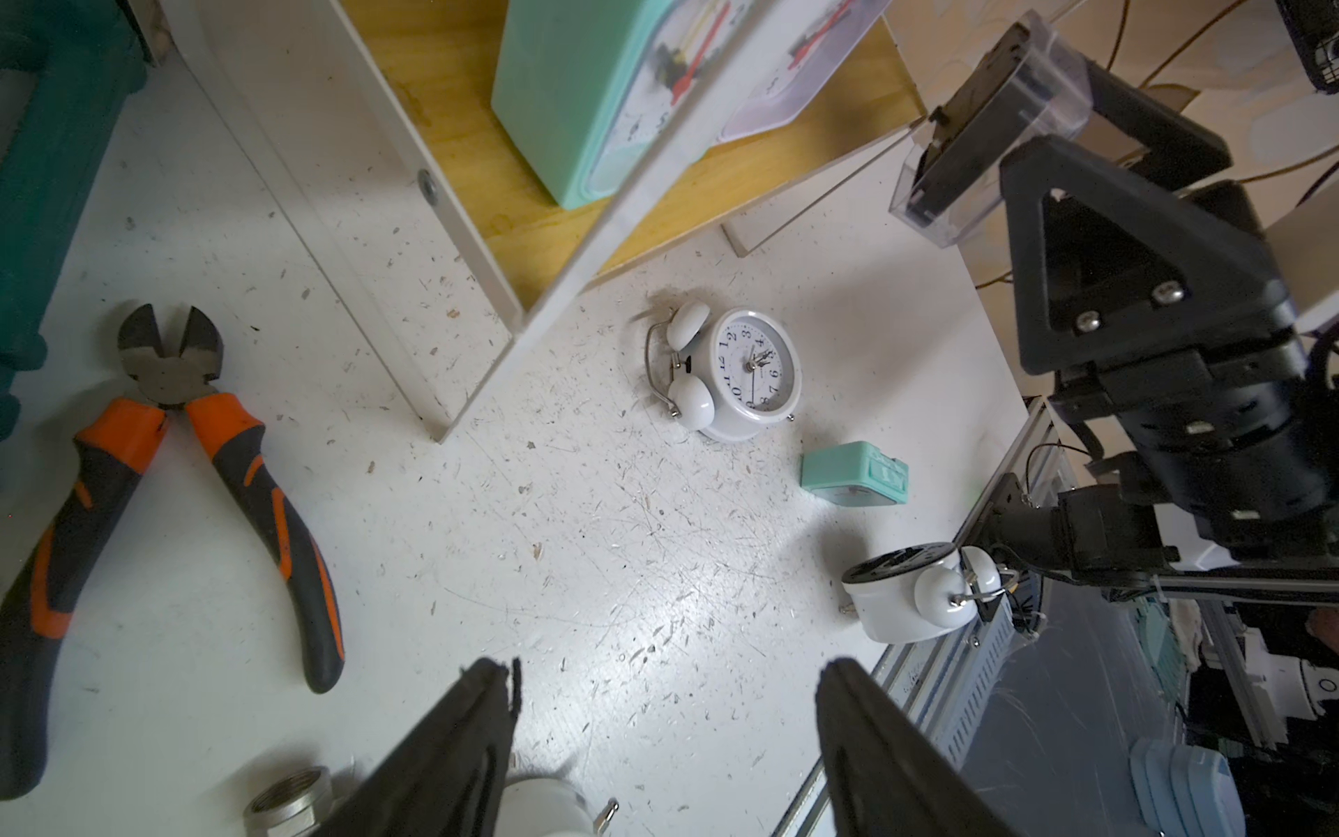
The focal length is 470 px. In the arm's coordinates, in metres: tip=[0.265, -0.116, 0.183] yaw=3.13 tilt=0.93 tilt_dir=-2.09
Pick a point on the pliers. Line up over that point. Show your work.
Pliers: pixel (118, 443)
Spot straight below the gripper: (482, 620)
Gap right in the image ≈ -0.135 m
Gap up in the image ≈ 0.062 m
Image right, in the arm's axes = (cos(yaw), sin(yaw)) = (cos(3.13), sin(3.13)) = (-1.000, 0.012)
Image up, in the arm's axes = (-sin(yaw), cos(yaw)) = (-0.012, -1.000)
Move = gap right * image right + gap up * image up = -0.135 * (-1.000, 0.012) + 0.062 * (-0.012, -1.000) = (0.134, -0.064) m
Target = tip + move = (0.265, -0.116) + (0.134, -0.064) = (0.399, -0.180) m
Distance to move = sqrt(0.134^2 + (-0.064)^2) = 0.148 m
Lined up to begin with (within 0.02 m)? 0.148 >= 0.02, so no
